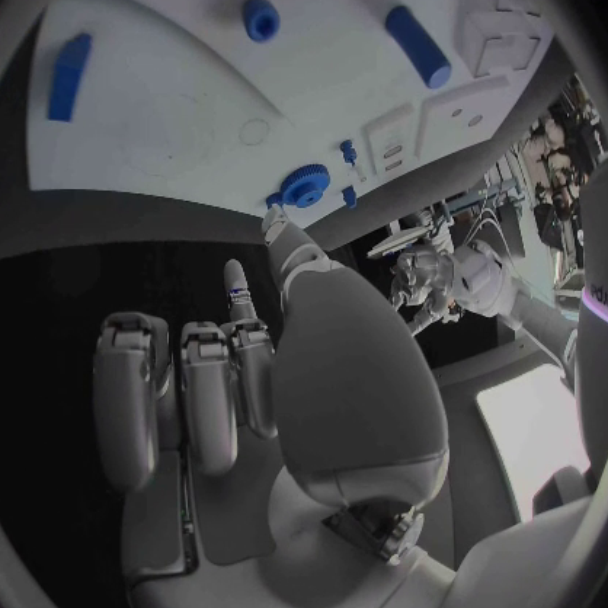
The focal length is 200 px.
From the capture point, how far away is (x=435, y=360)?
2.768 m

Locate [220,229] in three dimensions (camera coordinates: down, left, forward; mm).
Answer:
(-88, 121, 261)

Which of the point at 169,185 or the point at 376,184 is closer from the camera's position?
the point at 169,185

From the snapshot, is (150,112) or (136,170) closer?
(150,112)

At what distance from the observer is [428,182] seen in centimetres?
36.7

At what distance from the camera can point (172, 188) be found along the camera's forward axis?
133mm

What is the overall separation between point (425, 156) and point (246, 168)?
0.258 meters

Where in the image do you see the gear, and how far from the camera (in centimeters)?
(303, 184), 20.1 centimeters

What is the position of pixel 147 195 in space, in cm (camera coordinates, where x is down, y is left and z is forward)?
(-7.4, 13.0, 12.2)

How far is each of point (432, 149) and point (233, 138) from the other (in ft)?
0.861

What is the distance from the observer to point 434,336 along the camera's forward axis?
2.722 meters

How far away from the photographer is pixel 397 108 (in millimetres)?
137

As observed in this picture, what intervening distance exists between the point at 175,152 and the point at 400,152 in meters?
0.240

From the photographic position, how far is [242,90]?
3.38 inches

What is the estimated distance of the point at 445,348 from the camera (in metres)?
2.670

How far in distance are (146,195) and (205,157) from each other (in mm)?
60

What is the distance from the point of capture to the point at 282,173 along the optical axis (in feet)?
0.621

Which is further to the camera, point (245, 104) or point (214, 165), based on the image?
point (214, 165)
